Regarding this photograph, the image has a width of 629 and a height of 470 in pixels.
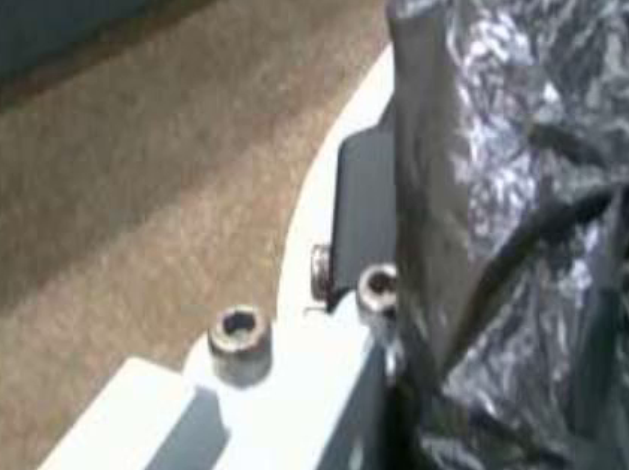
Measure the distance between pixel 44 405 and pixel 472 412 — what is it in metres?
0.462

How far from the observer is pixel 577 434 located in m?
0.081

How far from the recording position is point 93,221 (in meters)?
0.560

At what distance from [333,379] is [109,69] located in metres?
0.575

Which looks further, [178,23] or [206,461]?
[178,23]

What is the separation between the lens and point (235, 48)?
0.661 metres

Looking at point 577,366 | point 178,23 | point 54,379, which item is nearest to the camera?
point 577,366

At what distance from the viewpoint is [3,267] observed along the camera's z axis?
1.740 ft

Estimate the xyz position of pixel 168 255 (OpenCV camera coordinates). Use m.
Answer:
(-0.105, 0.010, 0.560)

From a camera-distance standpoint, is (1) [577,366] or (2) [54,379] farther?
(2) [54,379]

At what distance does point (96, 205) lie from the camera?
56.6cm

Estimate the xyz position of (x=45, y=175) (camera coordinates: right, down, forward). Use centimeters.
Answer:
(-19.6, -3.5, 56.9)

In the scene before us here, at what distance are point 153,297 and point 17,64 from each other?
0.647ft

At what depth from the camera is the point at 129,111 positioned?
0.608m

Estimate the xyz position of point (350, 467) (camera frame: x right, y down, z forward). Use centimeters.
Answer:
(0.4, 1.9, 8.6)

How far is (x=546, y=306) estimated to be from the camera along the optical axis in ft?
0.260

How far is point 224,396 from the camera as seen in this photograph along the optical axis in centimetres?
9.5

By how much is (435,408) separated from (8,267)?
49.8cm

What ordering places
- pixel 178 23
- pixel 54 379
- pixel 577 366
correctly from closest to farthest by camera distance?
pixel 577 366
pixel 54 379
pixel 178 23

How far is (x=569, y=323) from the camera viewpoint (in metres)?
0.079

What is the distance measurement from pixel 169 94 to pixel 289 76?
10.6cm
